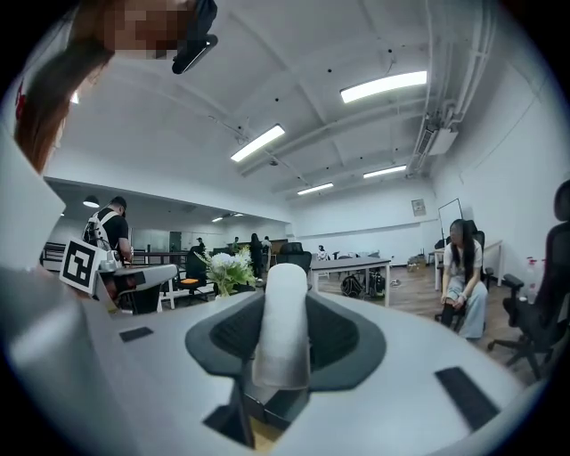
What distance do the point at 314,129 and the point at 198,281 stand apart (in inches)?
157.60

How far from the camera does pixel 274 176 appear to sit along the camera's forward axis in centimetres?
447.3

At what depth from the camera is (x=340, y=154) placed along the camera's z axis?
319.1 centimetres

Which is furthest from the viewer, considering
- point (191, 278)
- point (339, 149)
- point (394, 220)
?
point (394, 220)

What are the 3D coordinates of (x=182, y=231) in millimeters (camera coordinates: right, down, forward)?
(-4204, 187, 4695)

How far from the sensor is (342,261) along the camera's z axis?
2236 millimetres

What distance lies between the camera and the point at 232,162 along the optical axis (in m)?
3.639

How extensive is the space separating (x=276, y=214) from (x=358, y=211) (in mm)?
3092

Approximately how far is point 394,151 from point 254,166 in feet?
13.401

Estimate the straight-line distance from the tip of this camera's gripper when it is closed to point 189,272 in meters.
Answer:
3.052

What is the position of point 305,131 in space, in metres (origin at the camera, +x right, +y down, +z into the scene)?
(0.449, -2.175, 2.681)

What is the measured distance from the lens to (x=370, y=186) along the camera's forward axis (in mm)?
4280

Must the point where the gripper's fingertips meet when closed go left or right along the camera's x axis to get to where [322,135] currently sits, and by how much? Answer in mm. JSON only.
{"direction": "right", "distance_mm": 826}

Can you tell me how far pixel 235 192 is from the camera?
3.834m

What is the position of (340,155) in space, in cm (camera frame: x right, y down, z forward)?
(148.5, -191.3, 322.1)

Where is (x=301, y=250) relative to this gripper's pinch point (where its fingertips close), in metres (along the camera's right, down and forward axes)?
(0.228, 0.279, 1.709)

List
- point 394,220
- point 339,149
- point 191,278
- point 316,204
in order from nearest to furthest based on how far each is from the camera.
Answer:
point 191,278, point 339,149, point 394,220, point 316,204

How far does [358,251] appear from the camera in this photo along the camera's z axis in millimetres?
4508

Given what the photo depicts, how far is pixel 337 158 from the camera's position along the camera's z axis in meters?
3.527

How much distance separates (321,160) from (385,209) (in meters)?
2.758

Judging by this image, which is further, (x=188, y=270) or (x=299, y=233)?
(x=299, y=233)

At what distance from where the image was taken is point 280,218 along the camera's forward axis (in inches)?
212.26

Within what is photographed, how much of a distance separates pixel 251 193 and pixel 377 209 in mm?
4378

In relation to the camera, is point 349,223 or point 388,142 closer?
point 388,142

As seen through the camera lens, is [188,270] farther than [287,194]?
No

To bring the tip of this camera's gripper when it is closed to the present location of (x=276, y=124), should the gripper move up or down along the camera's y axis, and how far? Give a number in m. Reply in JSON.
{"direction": "up", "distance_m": 1.566}

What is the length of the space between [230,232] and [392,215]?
20.637 ft
